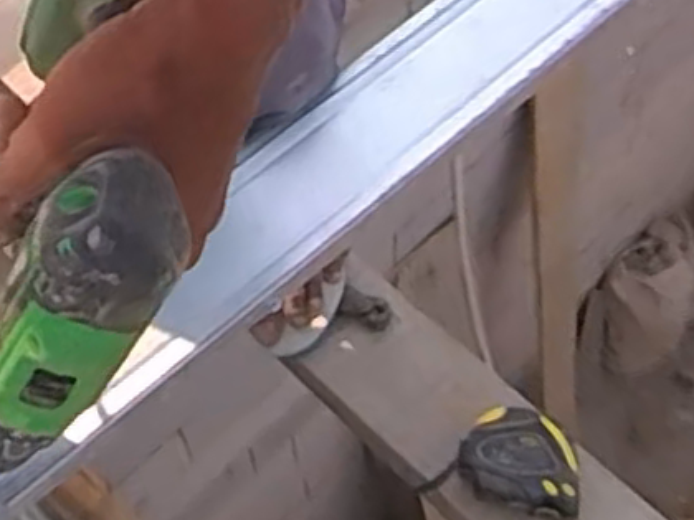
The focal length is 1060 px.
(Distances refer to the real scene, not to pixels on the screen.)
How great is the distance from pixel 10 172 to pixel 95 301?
0.264ft

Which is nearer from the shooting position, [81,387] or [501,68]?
[81,387]

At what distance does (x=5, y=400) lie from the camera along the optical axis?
0.357 metres

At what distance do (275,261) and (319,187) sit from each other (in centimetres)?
4.9

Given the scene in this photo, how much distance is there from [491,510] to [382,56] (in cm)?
41.3

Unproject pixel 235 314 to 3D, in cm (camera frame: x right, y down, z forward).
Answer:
(-5.7, 2.8, 53.7)

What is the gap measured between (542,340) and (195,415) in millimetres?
917

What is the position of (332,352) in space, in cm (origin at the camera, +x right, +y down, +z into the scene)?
(-1.2, 8.0, 92.5)

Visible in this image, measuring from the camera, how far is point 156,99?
13.69 inches

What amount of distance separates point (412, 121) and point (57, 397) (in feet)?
0.974

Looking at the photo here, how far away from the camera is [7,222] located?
0.374 meters

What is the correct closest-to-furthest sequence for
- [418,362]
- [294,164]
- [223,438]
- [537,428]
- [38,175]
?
[38,175], [294,164], [537,428], [418,362], [223,438]

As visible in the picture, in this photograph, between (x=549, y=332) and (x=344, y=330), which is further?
(x=549, y=332)

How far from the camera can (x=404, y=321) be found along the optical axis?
3.066 feet

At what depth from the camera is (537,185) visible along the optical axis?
218.8 centimetres

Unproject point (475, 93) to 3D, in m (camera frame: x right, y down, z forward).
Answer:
(0.072, -0.094, 0.596)

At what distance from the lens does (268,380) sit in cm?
205.8

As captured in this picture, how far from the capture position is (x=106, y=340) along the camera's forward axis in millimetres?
327

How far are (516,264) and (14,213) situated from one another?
2.335m

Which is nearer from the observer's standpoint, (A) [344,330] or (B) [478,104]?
(B) [478,104]

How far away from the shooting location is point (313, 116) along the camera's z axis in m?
0.587

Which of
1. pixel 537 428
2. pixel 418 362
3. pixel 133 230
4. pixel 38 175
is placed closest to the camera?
pixel 133 230

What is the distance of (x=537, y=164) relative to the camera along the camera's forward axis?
217.3 centimetres
